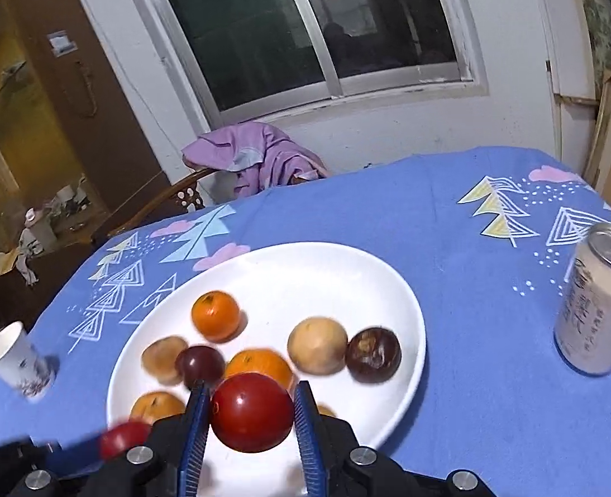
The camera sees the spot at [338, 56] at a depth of 47.8 inches.
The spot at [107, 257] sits 22.3 inches from the camera.
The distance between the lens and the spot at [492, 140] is 45.5 inches.
